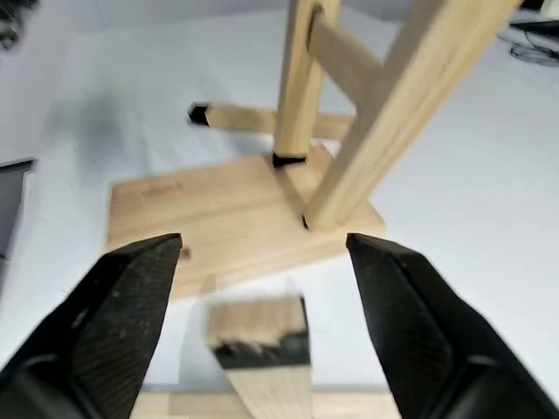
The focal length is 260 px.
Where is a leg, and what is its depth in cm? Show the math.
Position in the image: (301, 73)
Edges: (282, 78), (321, 86)
Size in pixels = sqrt((321 - 282)**2 + (86 - 78)**2) = 40 px
Actual size ~ 3.4 cm
Depth = focal length * actual size / size in pixels = 260 * 3.4 / 40 = 22.1 cm
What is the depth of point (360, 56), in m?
0.160
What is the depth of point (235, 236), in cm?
22.7
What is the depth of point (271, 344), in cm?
8.2
